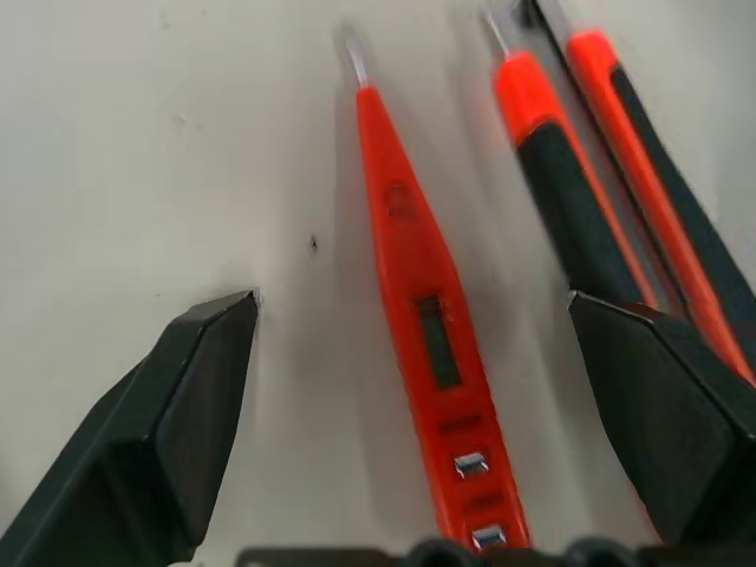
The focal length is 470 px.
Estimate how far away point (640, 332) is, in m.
0.08
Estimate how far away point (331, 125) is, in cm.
10.8
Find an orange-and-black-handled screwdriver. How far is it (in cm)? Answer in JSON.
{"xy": [478, 508], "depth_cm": 8.8}
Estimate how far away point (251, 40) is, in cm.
11.2
